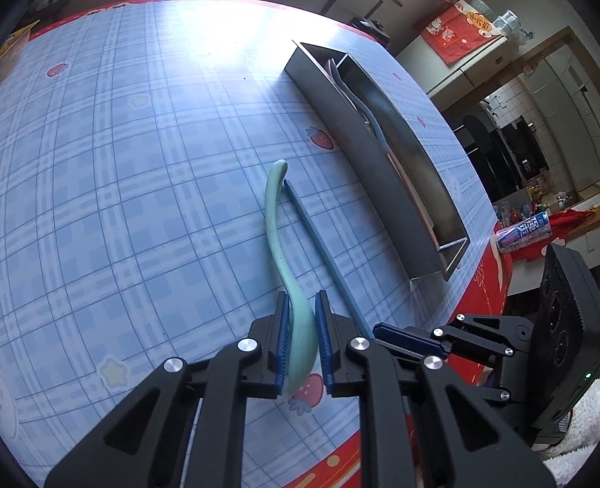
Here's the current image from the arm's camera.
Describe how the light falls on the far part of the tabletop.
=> A bright glare reflects off the far part of the tabletop, washing out some of the pattern.
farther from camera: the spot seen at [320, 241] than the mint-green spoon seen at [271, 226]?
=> Yes.
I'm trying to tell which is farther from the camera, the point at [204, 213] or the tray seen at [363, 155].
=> tray seen at [363, 155]
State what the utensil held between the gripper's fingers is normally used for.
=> It is a spoon, normally used for scooping up and eating food.
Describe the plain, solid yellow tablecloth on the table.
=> The tablecloth is not plain yellow; it is blue and white checked with small printed pictures.
